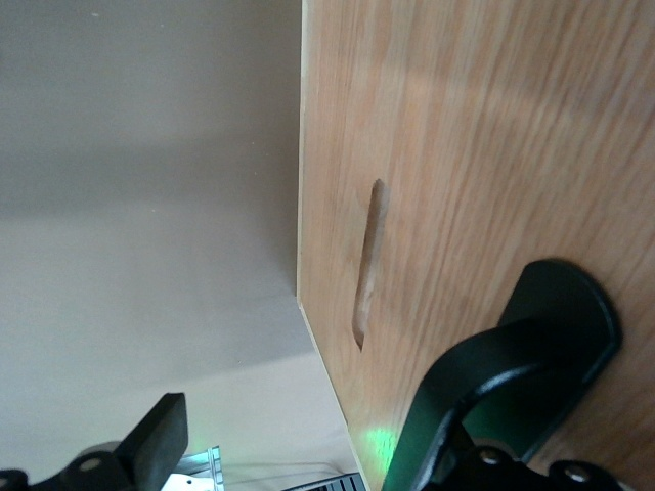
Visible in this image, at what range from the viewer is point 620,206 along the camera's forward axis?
0.287 ft

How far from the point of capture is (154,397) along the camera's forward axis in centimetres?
46.5

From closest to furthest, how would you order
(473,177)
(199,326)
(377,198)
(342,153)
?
(473,177) → (377,198) → (342,153) → (199,326)

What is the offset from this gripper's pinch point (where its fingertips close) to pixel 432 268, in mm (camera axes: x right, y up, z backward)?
(55, 45, -3)

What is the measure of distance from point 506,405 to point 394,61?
141 millimetres

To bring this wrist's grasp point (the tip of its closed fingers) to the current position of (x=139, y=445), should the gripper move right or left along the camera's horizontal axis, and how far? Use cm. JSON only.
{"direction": "left", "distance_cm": 4.2}

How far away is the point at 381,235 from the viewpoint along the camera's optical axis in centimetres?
21.0

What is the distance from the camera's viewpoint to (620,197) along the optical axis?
8.7cm

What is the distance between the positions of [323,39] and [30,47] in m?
0.177

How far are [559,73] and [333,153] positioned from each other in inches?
6.87

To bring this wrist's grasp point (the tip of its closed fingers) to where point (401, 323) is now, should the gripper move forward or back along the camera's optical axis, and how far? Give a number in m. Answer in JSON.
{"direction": "forward", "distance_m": 0.040}

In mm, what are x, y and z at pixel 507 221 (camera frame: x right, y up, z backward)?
(54, 9, -121)

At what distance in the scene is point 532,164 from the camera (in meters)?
0.109

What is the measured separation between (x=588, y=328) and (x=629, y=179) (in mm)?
37

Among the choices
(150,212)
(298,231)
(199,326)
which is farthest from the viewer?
(199,326)

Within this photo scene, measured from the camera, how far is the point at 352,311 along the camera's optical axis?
0.272 meters

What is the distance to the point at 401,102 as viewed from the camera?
0.170 m

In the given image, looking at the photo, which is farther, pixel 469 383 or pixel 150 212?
pixel 150 212

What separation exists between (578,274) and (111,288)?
36.9cm

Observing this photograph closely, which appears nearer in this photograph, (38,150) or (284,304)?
(38,150)

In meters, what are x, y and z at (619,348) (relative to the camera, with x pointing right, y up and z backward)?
(0.068, -0.023, -0.093)

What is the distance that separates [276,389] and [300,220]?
27.4 centimetres

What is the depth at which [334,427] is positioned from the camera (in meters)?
0.651

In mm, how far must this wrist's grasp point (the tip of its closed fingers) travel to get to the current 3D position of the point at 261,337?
310

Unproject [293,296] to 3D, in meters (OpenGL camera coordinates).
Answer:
(-0.041, -0.049, -0.438)

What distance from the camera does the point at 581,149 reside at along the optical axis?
9.4cm

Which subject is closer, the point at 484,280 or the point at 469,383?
the point at 469,383
